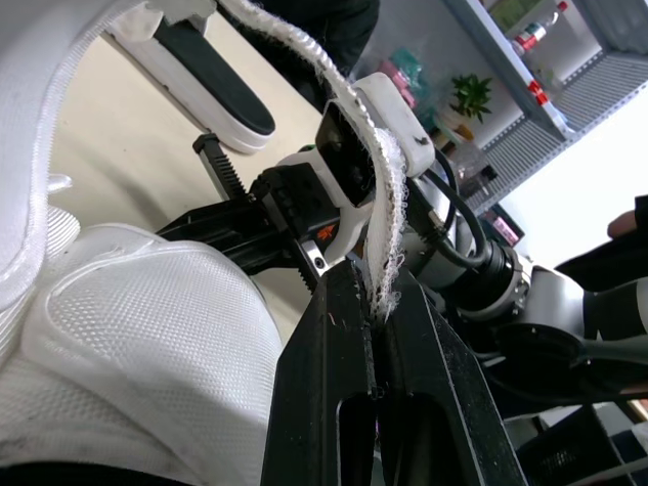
**Tell me the distance from the camera to the point at (330, 144).
Options: 19.9 centimetres | 13.7 centimetres | 28.9 centimetres | 42.0 centimetres**
19.9 centimetres

**Between the point at (239, 415) and the point at (450, 271), how much farther out is the latter?
Options: 26.9 centimetres | 17.1 centimetres**
17.1 centimetres

**Estimate depth: the point at (38, 421).
Options: 13.0 centimetres | 8.0 centimetres**
8.0 centimetres

**camera distance: the point at (202, 319) less than the point at (61, 361)?
Options: Yes | No**
No

**what depth is the point at (354, 167) at
Options: 19.3 centimetres | 12.7 centimetres**
19.3 centimetres

